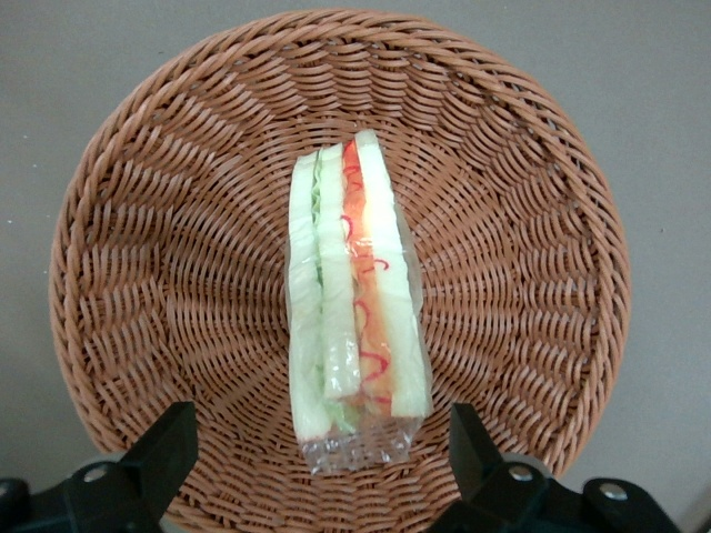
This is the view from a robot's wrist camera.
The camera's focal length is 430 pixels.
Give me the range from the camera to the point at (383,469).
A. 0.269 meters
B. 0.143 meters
A
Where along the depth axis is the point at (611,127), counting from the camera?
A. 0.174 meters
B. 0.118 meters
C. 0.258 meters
C
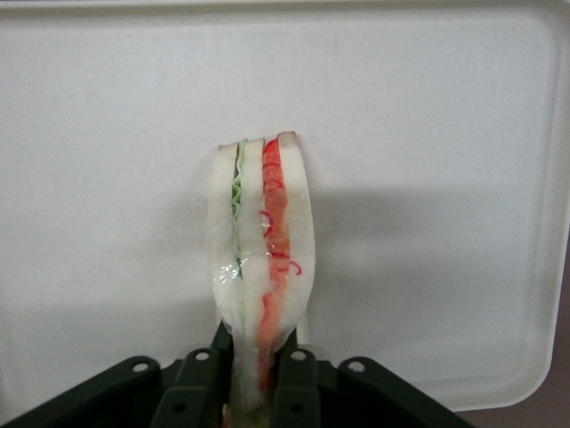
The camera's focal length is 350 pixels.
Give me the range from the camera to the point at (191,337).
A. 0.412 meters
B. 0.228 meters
B
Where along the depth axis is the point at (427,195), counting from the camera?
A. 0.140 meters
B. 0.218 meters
B
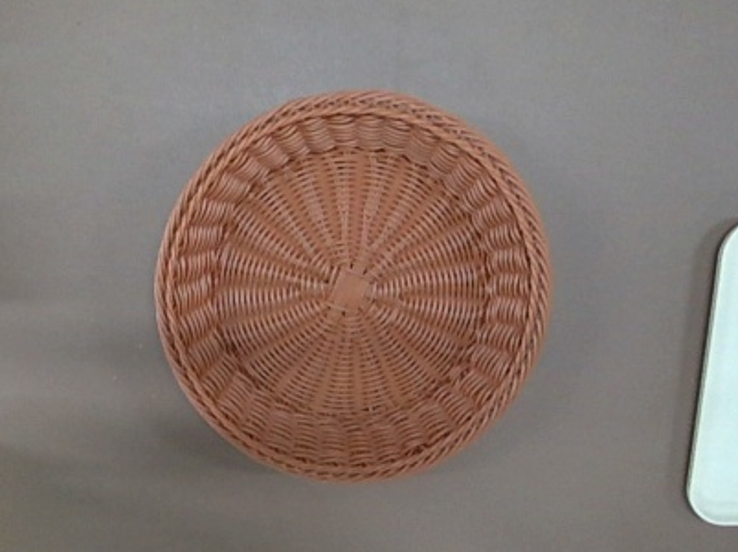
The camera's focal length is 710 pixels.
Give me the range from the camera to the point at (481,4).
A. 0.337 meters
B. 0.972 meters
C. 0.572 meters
C
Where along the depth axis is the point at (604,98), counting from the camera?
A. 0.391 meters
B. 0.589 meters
B
